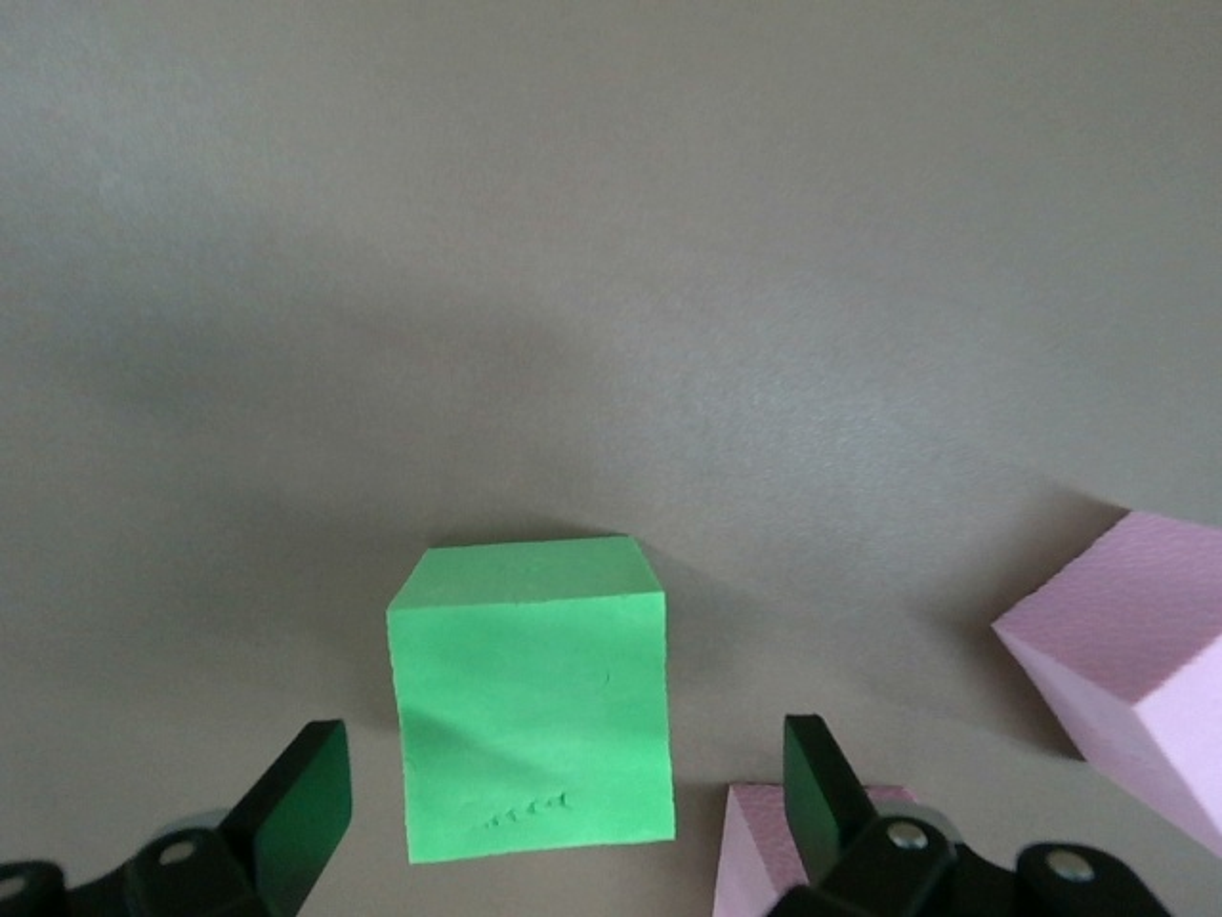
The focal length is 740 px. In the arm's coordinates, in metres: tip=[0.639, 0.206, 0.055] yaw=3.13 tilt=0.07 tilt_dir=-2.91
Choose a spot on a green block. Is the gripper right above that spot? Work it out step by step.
Green block: at (527, 648)
Where the gripper would land: (566, 727)
Gap right in the picture ~ -0.008 m
Gap up in the picture ~ 0.018 m
Picture right, in the arm's axes = (cos(yaw), sin(yaw)) = (cos(3.13), sin(3.13)) = (-1.000, 0.012)
Picture up, in the arm's axes = (-sin(yaw), cos(yaw)) = (-0.012, -1.000)
Move = gap right * picture right + gap up * picture up = -0.008 * (-1.000, 0.012) + 0.018 * (-0.012, -1.000) = (0.008, -0.018) m
Target = tip + move = (0.639, 0.206) + (0.008, -0.018) = (0.647, 0.188) m
Distance to move = sqrt(0.008**2 + (-0.018)**2) = 0.01970 m
Lined up (within 0.02 m)? 0.01970 < 0.02, so yes
